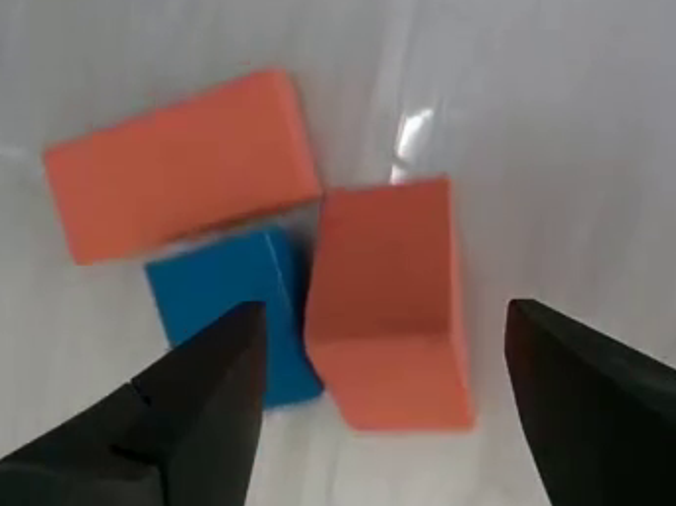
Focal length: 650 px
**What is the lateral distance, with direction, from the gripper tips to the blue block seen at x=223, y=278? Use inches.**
Estimate: 1.3 in left.

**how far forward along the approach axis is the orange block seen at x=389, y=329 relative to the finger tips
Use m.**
About 0.007 m, forward only.

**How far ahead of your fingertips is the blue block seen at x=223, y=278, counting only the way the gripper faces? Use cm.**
2.2 cm from the fingertips.

